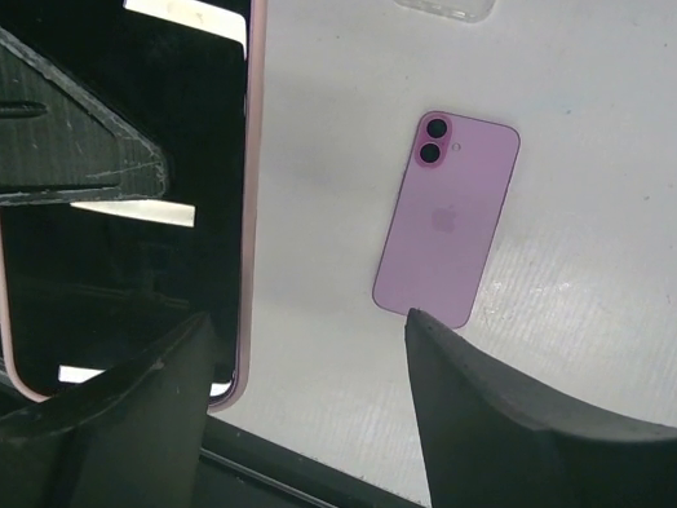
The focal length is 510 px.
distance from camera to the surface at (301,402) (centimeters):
38
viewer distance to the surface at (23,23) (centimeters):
13
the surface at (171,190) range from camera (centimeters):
14
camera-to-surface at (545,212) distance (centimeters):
36
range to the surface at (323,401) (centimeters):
38
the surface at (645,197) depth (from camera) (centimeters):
35
